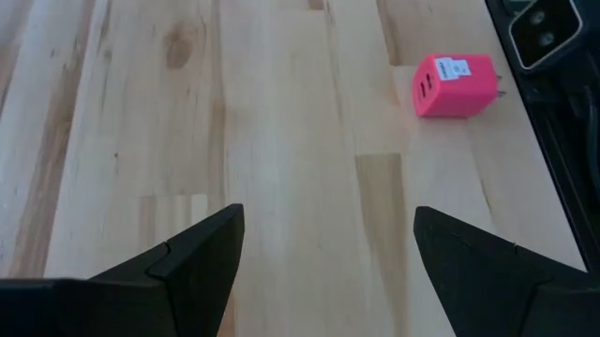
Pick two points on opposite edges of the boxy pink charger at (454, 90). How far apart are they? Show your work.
Actual size ≈ 4.1 cm
Edge pixels: (454, 54), (454, 117)
Size in the image = 117 − 54 = 63 px
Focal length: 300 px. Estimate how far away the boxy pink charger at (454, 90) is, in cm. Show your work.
Depth = focal length × actual size / size in the image = 300 × 4.1 / 63 = 19.5 cm
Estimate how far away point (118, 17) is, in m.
0.23
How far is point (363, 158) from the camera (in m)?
0.20
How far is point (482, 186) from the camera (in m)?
0.20
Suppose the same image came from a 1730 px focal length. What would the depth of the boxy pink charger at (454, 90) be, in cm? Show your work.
Depth = focal length × actual size / size in the image = 1730 × 4.1 / 63 = 112.6 cm
